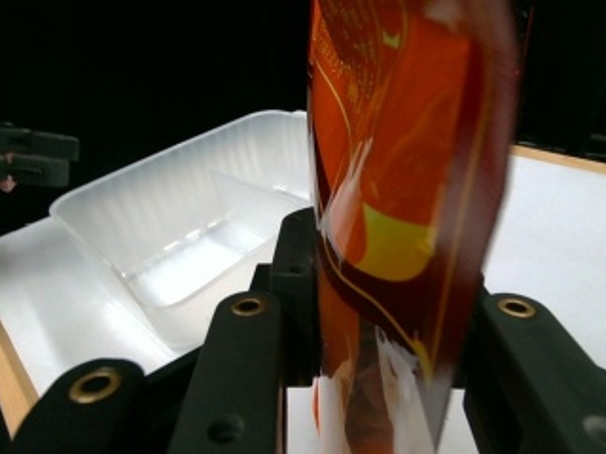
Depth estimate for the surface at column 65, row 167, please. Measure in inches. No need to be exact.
I'd say 14 inches.
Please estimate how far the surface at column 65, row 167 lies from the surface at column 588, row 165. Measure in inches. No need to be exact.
Around 21 inches.
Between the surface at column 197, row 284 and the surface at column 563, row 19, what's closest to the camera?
Closer: the surface at column 197, row 284
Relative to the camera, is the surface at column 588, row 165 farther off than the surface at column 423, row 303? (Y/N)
Y
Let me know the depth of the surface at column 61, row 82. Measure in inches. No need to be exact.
It's 41 inches away.
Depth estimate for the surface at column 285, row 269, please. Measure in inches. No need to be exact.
Looks like 3 inches.
